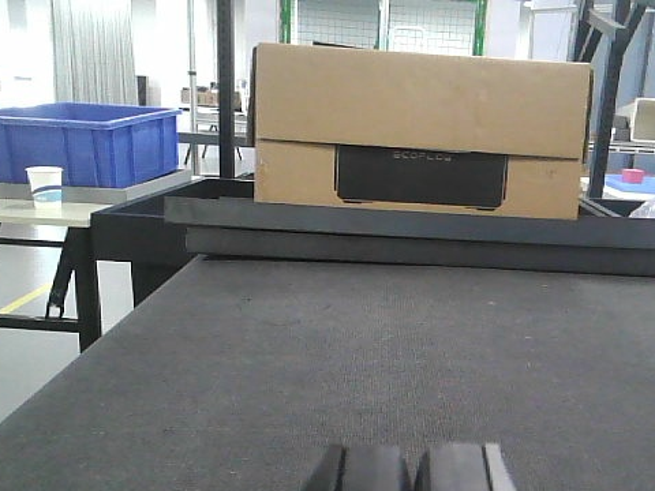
> Where along the depth axis is the belt, counting from the camera?
25.2 inches.
> Where along the depth axis is the blue bin, counting from the camera?
56.5 inches.
> Where along the depth axis is the cardboard box, counting from the camera?
36.2 inches.
> Where along the depth axis is the white cup, counting from the camera?
53.7 inches.
> How long is the cardboard box?
17.8 inches.
> Determine the physical width of the cardboard box.
8.1 inches.
